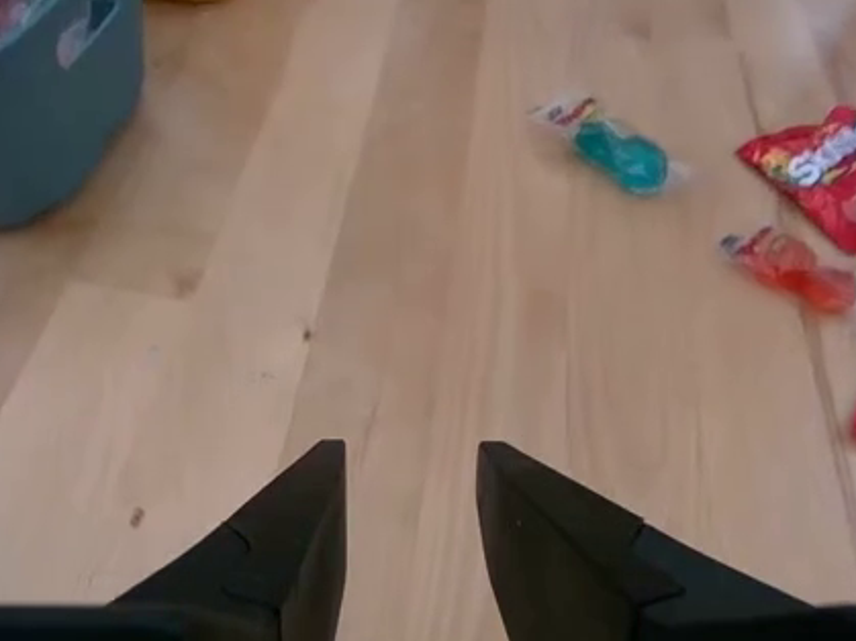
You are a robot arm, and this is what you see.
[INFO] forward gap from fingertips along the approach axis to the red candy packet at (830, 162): 21.4cm.
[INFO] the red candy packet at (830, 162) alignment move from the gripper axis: 20.0cm to the right; 3.6cm up.
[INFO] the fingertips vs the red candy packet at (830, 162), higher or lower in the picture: Lower.
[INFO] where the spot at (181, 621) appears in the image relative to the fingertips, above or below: Below.
